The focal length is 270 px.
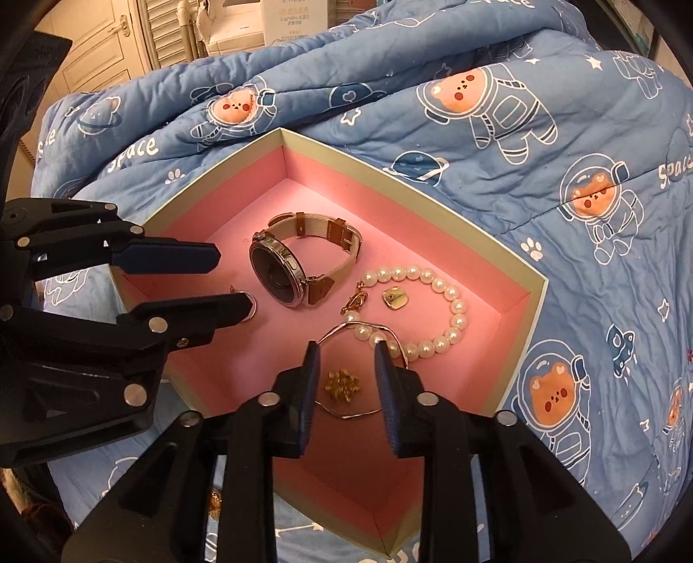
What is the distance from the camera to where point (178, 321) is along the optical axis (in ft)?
0.273

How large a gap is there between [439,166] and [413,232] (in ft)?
0.298

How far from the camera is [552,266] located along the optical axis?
0.170 metres

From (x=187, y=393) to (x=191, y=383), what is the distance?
1.6 cm

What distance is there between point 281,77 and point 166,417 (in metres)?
0.273

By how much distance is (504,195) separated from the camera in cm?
18.7

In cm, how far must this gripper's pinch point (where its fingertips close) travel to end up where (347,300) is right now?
3.5

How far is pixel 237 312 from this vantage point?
0.111 metres

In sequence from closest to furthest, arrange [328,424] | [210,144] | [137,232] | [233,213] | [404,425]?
[404,425] → [137,232] → [328,424] → [233,213] → [210,144]

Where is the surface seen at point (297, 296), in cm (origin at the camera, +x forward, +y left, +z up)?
(13.3, 2.5, -0.9)

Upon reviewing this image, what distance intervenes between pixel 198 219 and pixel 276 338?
0.315ft

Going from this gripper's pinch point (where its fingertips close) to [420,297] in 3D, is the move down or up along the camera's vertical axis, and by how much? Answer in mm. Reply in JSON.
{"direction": "up", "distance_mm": 25}

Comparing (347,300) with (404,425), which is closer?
(404,425)

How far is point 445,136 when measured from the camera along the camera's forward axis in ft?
0.599

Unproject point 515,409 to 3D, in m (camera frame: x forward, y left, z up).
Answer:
(0.123, -0.102, -0.078)

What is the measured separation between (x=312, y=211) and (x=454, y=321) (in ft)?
0.401

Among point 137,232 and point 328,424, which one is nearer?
point 137,232

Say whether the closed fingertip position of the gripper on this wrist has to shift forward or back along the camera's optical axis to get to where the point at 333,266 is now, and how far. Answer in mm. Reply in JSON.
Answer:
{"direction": "forward", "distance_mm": 37}

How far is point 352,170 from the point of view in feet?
0.510

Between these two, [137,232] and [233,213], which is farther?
[233,213]

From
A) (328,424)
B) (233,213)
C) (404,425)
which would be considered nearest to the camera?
(404,425)

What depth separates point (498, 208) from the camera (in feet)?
0.626

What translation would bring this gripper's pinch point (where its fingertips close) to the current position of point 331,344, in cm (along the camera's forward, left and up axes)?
(1.4, 0.9, 0.1)

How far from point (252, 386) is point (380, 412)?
69 millimetres

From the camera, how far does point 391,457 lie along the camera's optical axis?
0.114 m

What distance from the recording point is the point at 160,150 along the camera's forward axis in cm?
18.5

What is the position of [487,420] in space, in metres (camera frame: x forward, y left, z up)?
(0.066, -0.044, -0.044)
